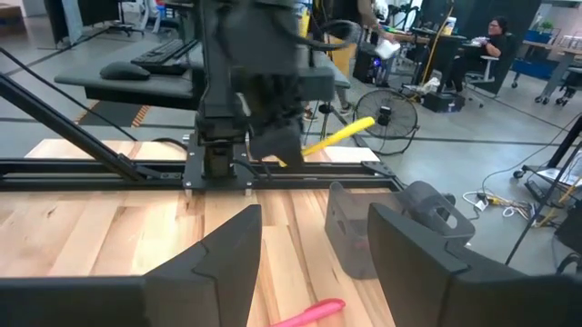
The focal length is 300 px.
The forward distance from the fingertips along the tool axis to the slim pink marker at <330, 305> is 19.1 centimeters.
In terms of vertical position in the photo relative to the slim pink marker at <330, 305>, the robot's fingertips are further up.
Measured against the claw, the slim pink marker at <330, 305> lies right.
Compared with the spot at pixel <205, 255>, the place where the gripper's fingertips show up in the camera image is higher.
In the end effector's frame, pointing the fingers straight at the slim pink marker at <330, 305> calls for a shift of 4.2 centimeters to the right and 24.3 centimeters down.
